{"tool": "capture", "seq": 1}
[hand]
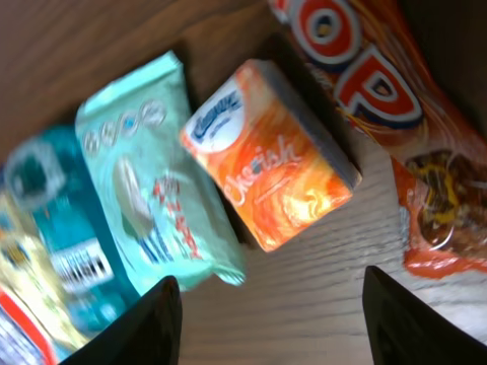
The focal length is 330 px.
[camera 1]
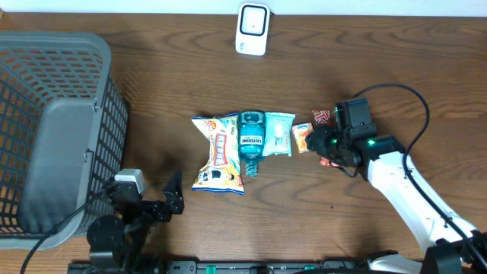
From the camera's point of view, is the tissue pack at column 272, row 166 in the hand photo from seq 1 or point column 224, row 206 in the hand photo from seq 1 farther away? point column 224, row 206 in the hand photo from seq 1
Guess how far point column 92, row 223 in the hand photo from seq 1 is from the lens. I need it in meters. 0.197
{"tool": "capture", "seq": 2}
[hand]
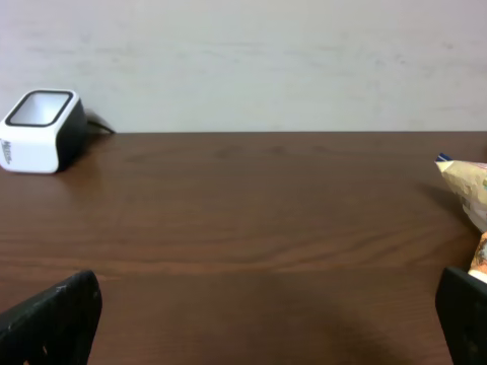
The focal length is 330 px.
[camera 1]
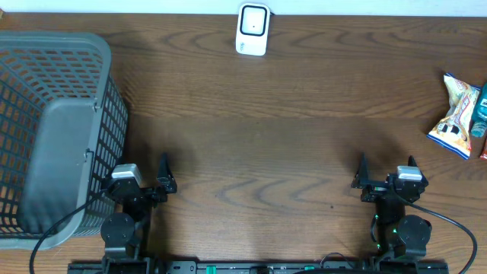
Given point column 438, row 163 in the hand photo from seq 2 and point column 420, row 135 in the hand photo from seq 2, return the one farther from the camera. point column 420, row 135 in the hand photo from seq 2
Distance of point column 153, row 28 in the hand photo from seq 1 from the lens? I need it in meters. 0.187
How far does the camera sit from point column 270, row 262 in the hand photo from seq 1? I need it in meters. 0.186
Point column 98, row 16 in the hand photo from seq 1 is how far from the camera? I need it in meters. 0.203
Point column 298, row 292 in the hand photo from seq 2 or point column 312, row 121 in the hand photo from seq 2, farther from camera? point column 312, row 121 in the hand photo from seq 2
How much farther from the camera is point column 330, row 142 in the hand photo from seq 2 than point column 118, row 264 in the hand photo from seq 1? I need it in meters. 0.383
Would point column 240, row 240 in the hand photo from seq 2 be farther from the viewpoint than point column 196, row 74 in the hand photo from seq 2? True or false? False.
